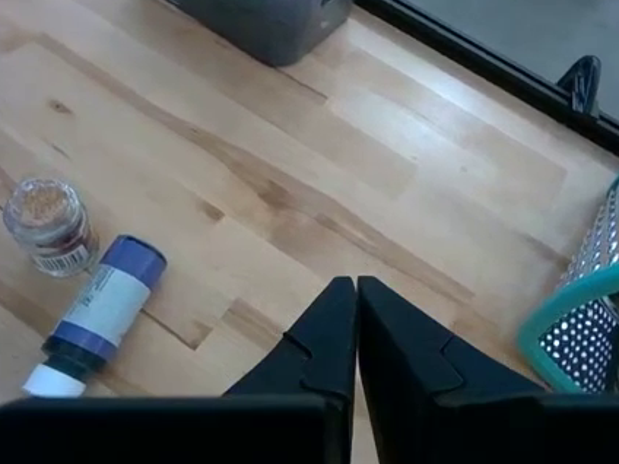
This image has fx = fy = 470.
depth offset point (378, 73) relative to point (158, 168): 3.4 in.
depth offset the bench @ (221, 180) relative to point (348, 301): 10.3 in.
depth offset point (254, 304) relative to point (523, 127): -4.7 in.
